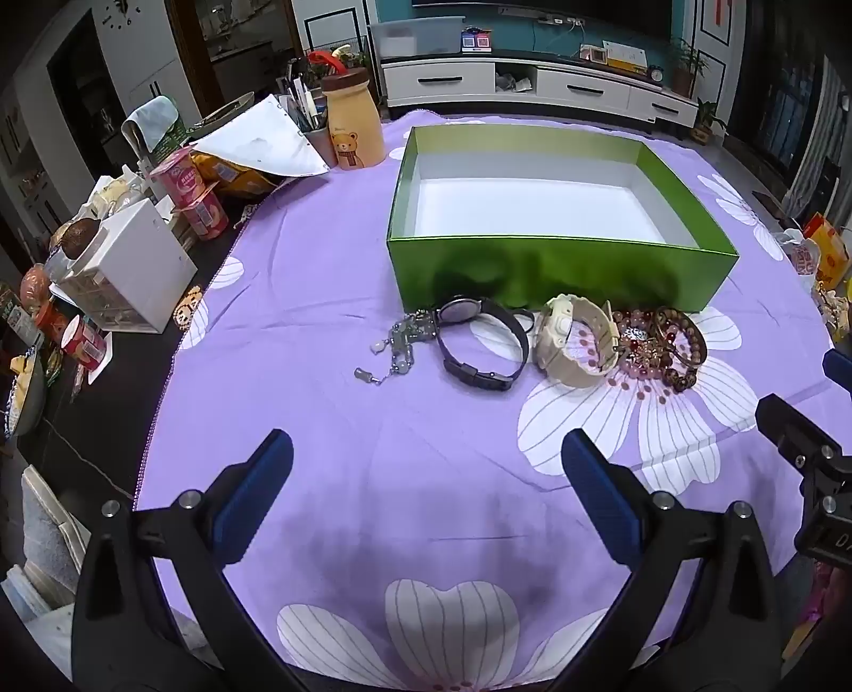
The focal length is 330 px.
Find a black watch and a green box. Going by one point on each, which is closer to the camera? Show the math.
Black watch: pixel (479, 340), depth ≈ 23.1 cm
Green box: pixel (559, 271), depth ≈ 20.5 cm
Comparison: 20.5 < 23.1
Closer to the camera: green box
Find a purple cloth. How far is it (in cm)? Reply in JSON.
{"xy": [373, 436], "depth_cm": 20.0}
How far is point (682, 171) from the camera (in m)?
0.373
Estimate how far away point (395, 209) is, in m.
0.217
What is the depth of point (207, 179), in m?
0.322
